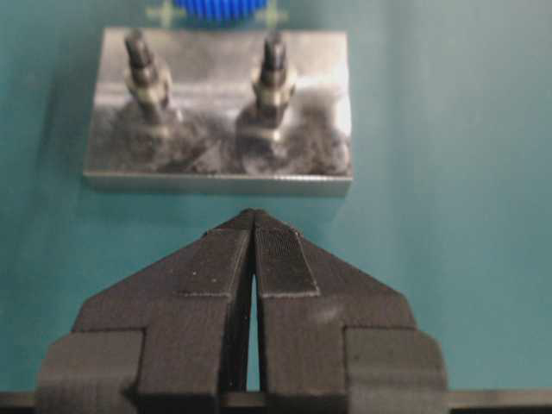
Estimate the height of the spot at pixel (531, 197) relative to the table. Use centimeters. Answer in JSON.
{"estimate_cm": 0.0}

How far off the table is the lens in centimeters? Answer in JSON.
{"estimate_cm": 29.6}

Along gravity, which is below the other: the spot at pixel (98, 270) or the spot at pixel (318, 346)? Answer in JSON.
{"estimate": "spot at pixel (98, 270)"}

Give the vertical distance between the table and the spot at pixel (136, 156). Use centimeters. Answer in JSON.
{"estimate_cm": 2.4}

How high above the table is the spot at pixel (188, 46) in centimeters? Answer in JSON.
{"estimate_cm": 2.3}

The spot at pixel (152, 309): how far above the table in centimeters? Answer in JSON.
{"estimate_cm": 22.7}

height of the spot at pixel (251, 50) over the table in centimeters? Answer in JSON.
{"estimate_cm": 2.3}

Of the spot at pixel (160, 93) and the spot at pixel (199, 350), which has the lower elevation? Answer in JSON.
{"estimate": "spot at pixel (160, 93)"}

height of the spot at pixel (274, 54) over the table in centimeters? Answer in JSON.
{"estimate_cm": 7.3}

